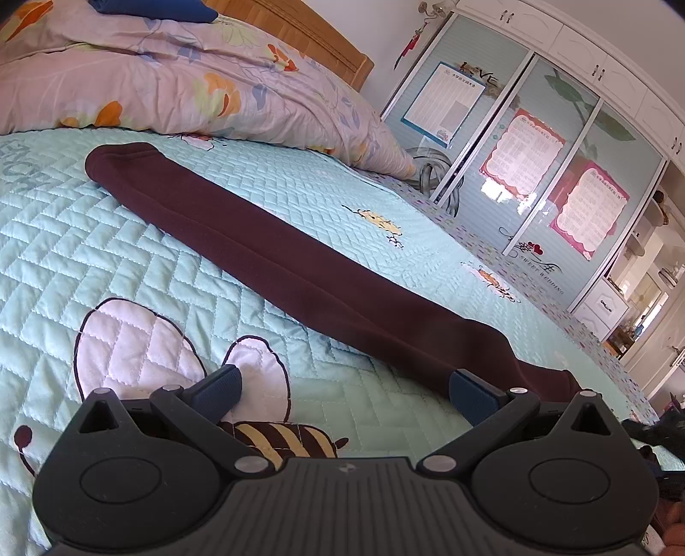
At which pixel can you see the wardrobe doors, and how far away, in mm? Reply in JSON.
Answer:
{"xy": [531, 170], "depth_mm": 1925}

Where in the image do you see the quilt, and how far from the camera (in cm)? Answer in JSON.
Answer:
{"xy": [86, 239], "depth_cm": 13.6}

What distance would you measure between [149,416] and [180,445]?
26mm

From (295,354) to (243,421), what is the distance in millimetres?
56

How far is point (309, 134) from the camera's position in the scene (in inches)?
25.57

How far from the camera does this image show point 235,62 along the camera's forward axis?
449mm

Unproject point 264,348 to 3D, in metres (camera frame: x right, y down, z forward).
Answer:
(-0.044, 0.029, 0.165)

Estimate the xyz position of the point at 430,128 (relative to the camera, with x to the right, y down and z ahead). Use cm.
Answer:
(65.6, -129.0, 220.3)

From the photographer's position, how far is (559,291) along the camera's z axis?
1996 millimetres

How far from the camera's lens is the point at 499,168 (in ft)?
6.677

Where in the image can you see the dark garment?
(274,252)

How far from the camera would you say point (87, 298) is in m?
0.112

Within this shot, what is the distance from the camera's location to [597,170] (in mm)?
1669

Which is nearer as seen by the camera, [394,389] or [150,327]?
[150,327]

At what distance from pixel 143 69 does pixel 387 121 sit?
2.422m

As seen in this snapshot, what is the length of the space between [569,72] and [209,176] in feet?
9.078

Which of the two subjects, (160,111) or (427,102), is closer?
(160,111)

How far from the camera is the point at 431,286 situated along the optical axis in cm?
39.5

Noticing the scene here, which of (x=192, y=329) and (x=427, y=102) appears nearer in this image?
(x=192, y=329)

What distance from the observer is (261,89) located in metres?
0.477
